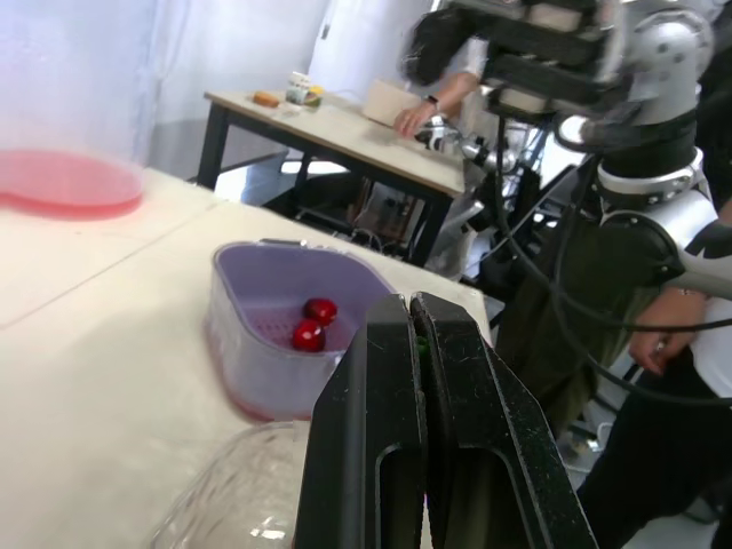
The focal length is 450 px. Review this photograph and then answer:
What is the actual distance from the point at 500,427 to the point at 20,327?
1.215 feet

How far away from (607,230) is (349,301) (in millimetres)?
223

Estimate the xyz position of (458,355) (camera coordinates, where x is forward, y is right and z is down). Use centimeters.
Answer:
(6.8, 1.3, 1.1)

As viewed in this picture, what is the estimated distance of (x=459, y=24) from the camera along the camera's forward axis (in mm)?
185

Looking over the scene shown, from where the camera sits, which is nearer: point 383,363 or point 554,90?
point 383,363

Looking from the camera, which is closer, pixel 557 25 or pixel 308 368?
pixel 557 25

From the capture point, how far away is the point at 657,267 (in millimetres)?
312

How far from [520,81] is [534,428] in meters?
0.174

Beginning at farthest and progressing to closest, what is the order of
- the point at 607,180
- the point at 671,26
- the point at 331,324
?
the point at 331,324
the point at 607,180
the point at 671,26

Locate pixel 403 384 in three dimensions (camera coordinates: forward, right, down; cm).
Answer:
(6.4, 0.5, 1.5)

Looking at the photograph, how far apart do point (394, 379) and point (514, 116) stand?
0.599 ft

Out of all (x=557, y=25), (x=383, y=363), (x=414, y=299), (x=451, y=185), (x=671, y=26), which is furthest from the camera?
(x=451, y=185)

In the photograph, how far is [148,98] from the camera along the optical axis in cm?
48.6

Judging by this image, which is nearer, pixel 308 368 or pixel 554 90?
pixel 554 90

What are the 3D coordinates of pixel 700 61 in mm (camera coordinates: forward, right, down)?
(248, 183, -122)

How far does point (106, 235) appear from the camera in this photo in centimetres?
46.4

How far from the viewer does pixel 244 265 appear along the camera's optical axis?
1.258 feet

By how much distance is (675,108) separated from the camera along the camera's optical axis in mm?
260

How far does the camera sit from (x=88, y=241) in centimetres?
44.2

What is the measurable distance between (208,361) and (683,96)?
0.357 metres

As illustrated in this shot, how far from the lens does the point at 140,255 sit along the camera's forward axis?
44.8cm

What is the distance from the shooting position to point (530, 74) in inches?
7.47

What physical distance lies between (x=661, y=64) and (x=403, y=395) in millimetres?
275
